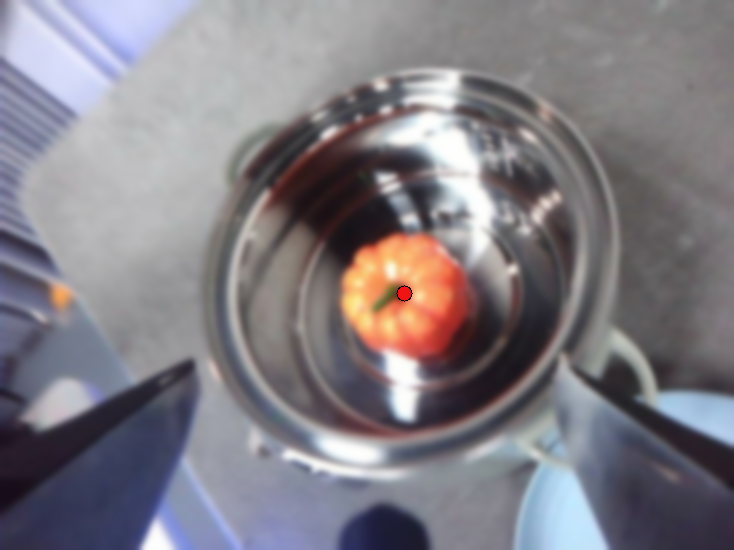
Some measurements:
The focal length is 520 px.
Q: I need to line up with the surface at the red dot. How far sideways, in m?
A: 0.017 right
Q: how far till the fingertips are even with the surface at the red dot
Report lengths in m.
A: 0.166
